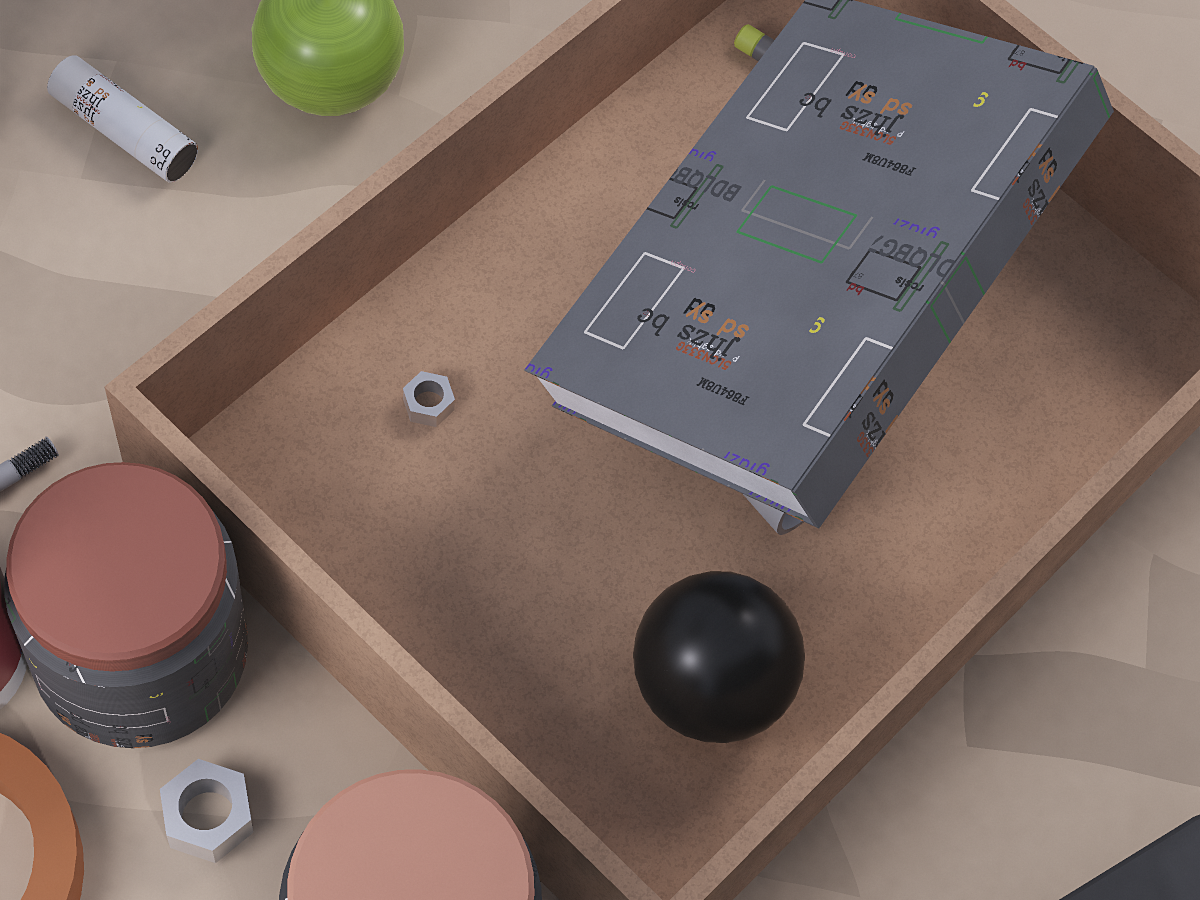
depth of the ball near column 719, row 657
Give it in inches. Reply in plain English. Somewhere near 35.4 inches.
depth of the jar near column 127, row 604
Give it in inches. Reply in plain English. Somewhere near 33.9 inches.
depth of the spot at pixel column 563, row 858
Give it in inches. Reply in plain English. Somewhere near 34.6 inches.
depth of the nut near column 428, row 385
Give it in inches. Reply in plain English. Somewhere near 39.6 inches.
depth of the spot at pixel column 338, row 7
Give it in inches. Reply in plain English. Somewhere near 40.3 inches.
depth of the spot at pixel column 782, row 446
Give it in inches. Reply in plain English. Somewhere near 34.2 inches.
So how far away from us is the spot at pixel column 313, row 39 in this picture, in inches? Reply in plain English. Estimated at 40.2 inches.
Estimate the camera's range to the spot at pixel column 703, row 466. Give it in inches. Reply in plain English. The spot at pixel column 703, row 466 sits about 35.8 inches away.
